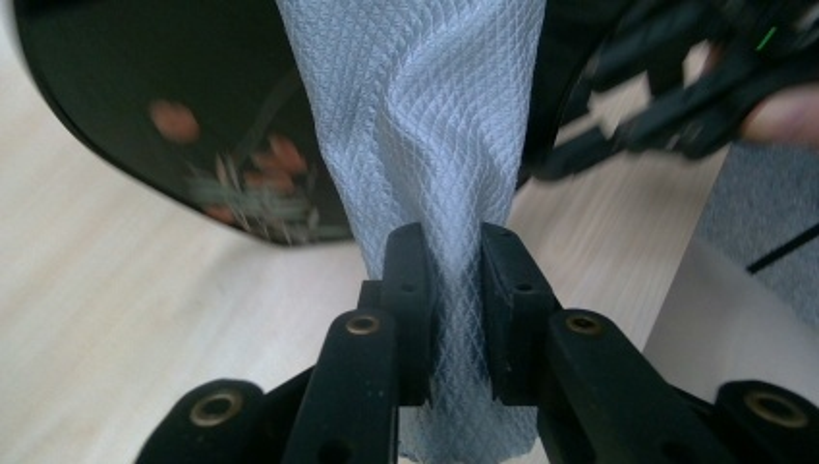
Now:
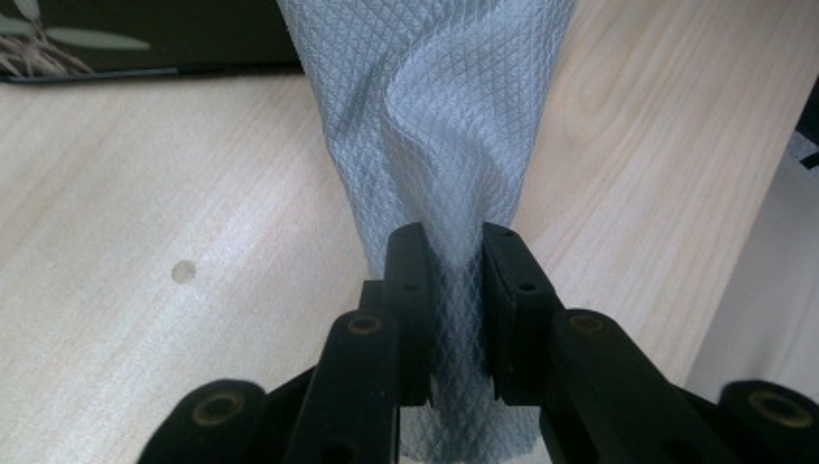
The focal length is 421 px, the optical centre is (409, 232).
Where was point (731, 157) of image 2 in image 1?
[644, 271]
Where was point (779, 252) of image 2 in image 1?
[714, 327]
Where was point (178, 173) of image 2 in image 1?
[351, 285]
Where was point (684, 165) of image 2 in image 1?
[615, 276]
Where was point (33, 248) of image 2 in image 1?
[289, 321]
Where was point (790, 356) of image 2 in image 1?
hidden
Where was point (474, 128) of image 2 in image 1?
moved
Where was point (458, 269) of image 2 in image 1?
moved
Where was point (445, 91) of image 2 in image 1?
moved
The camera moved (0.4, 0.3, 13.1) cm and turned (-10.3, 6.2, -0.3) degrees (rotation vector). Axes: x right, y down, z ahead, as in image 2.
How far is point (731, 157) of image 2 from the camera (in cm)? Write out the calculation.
In image 1: (644, 271)
Lens distortion: small
Corrected for the turn = (644, 271) rotated by (10.3, -6.2, 0.3) degrees = (587, 196)
Parallax in x = 587 - 731 = -144 px
Pixels from centre = 587 - 409 = 178 px
Depth = (focal length * move right - pixels from centre * move ahead) / parallax = (421 * 0.4 - 178 * 13.1) / (-144) = (168.4 - 2331.8) / (-144) = -2163.4 / (-144) = 15.0 cm
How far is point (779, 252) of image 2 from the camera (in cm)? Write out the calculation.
In image 1: (714, 327)
Lens distortion: small
Corrected for the turn = (714, 327) rotated by (10.3, -6.2, 0.3) degrees = (643, 247)
Parallax in x = 643 - 779 = -136 px
Pixels from centre = 643 - 409 = 234 px
Depth = (focal length * move right - pixels from centre * move ahead) / parallax = (421 * 0.4 - 234 * 13.1) / (-136) = (168.4 - 3065.4) / (-136) = -2897 / (-136) = 21.3 cm
